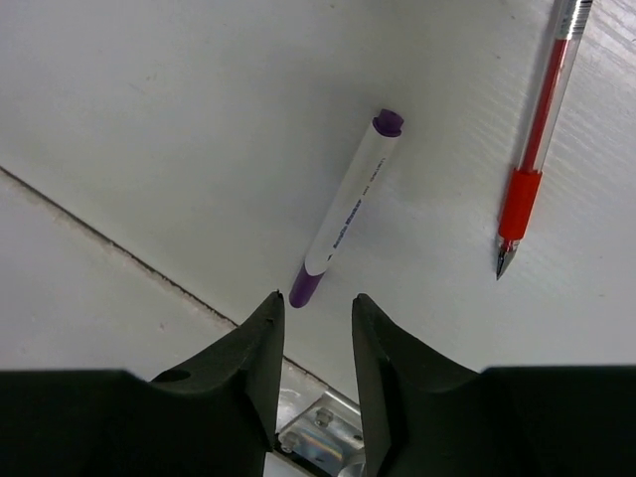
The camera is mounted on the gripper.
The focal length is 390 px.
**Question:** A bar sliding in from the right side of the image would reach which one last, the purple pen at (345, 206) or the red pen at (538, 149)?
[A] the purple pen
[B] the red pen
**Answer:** [A]

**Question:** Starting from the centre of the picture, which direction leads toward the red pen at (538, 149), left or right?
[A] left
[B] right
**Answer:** [B]

